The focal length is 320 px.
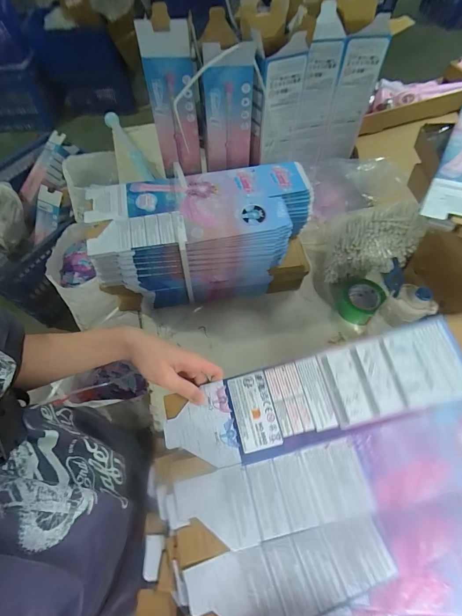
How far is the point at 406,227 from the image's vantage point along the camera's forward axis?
0.815 meters

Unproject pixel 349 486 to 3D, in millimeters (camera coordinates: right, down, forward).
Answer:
(137, 206, 371)

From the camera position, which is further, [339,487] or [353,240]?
[353,240]

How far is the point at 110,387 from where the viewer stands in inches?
42.29

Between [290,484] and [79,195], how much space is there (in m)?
1.313

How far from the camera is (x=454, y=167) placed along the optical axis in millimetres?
527

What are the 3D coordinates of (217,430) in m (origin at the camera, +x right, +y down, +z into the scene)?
(-0.018, 0.158, 0.416)

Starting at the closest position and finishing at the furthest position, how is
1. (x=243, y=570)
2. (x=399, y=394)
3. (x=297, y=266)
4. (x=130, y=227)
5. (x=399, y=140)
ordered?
1. (x=243, y=570)
2. (x=399, y=394)
3. (x=130, y=227)
4. (x=297, y=266)
5. (x=399, y=140)

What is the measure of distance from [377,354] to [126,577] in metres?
0.482

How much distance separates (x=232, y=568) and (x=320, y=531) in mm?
103

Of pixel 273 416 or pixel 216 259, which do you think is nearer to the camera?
pixel 273 416

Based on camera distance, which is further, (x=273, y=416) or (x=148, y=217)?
(x=148, y=217)

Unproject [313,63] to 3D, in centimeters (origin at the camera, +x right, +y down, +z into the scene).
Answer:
(21.6, -64.5, 84.8)

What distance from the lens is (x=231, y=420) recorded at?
1.370 ft

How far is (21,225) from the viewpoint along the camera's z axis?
66.46 inches

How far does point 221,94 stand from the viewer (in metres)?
0.756

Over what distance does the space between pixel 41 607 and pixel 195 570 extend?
174 mm

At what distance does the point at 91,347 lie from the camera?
0.431 meters

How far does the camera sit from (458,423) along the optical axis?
38.2 cm

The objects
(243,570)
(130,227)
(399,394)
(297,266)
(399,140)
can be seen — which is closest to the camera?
(243,570)

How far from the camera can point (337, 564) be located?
34.8 centimetres

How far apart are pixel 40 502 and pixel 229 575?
0.747ft

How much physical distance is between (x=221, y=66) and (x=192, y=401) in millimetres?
723
